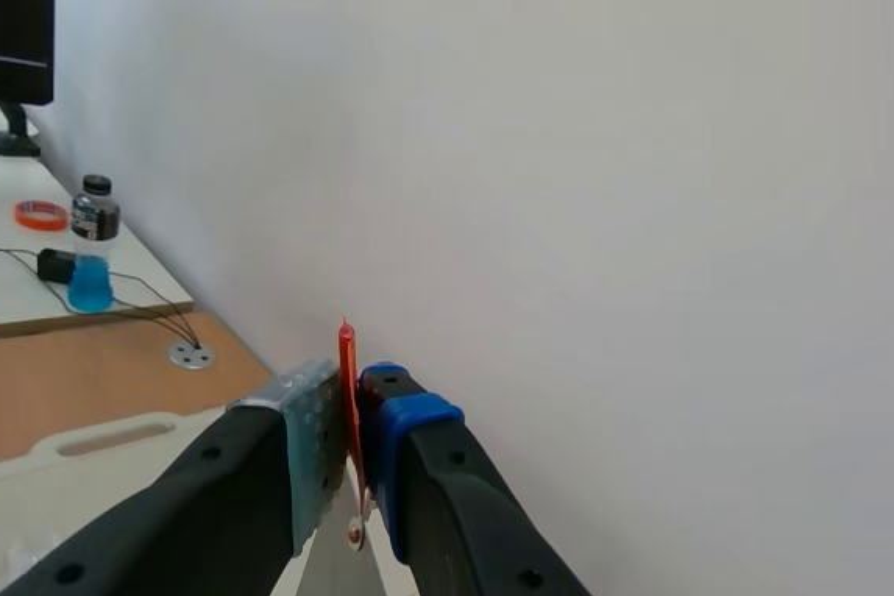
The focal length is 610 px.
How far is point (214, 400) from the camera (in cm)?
96.6
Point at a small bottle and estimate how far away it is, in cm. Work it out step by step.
Pixel: (95, 209)
Opposite edges: (74, 242), (113, 244)
Apparent size = sqrt((113 - 74)^2 + (244 - 242)^2) = 39 px
Actual size: about 6.0 cm
Depth = focal length * actual size / apparent size = 610 * 6.0 / 39 = 93.8 cm
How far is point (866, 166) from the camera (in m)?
0.462
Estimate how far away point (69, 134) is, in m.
1.423
